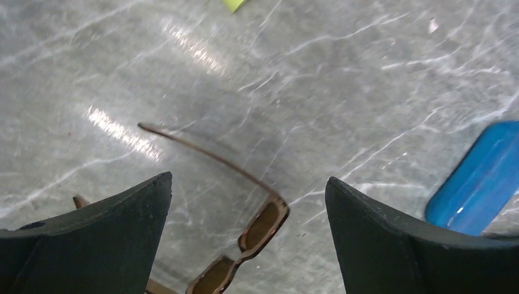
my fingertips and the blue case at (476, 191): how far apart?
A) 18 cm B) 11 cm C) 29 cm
C) 29 cm
